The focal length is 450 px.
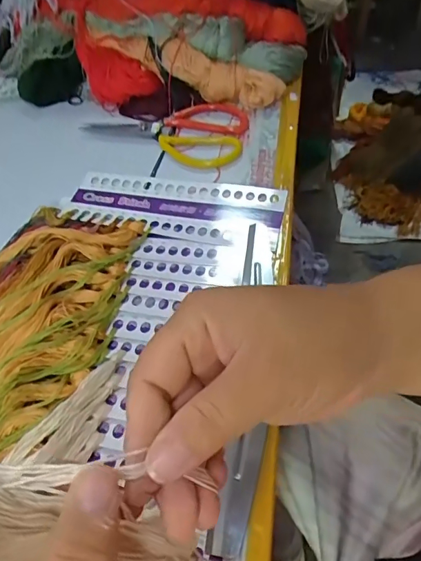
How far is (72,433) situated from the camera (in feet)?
1.172

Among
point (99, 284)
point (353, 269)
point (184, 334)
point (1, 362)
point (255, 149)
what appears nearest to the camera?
point (184, 334)

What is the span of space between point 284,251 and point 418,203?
902 millimetres

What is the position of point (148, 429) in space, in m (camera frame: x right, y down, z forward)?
(-0.024, 0.058, 0.173)

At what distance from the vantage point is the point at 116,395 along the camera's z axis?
1.252ft

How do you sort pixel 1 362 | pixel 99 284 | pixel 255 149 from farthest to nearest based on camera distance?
1. pixel 255 149
2. pixel 99 284
3. pixel 1 362

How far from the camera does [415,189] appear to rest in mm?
1187

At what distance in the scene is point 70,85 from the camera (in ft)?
2.084

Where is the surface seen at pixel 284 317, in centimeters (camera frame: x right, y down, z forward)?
(2.9, 1.5, 17.7)

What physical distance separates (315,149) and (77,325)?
0.843 m

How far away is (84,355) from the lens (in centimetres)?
39.2

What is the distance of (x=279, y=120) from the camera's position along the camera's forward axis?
556 mm

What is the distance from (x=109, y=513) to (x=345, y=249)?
110.5 centimetres

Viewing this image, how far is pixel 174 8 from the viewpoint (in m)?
0.569

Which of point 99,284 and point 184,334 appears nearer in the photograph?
point 184,334

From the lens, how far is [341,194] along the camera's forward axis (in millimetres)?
1265

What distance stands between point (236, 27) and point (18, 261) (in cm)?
39.9

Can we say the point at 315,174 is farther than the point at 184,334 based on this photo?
Yes

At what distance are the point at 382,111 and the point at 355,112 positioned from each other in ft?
0.270

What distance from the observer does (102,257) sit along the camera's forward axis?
0.440 meters

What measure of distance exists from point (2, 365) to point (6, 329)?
0.037 metres

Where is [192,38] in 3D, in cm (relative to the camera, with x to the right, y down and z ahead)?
(-2.3, -31.0, 57.1)

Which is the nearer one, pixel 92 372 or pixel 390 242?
pixel 92 372
